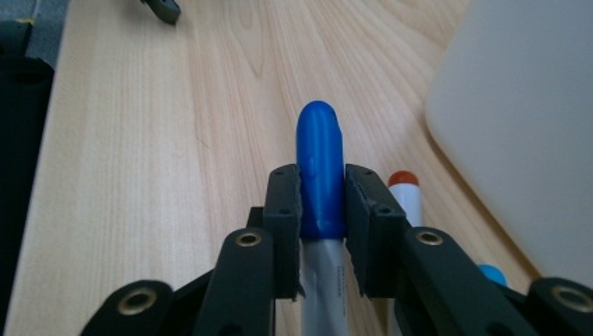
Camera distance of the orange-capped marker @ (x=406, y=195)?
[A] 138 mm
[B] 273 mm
A
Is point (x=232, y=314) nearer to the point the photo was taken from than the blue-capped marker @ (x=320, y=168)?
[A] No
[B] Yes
B
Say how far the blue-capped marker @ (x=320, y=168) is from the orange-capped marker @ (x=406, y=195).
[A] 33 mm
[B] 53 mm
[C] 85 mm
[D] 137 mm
B
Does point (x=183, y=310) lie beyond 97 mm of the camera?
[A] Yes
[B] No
B
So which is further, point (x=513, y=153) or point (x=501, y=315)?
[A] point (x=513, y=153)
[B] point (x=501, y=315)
A
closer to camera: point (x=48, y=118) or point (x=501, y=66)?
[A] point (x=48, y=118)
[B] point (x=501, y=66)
B
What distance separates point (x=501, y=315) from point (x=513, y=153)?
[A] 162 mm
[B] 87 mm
B
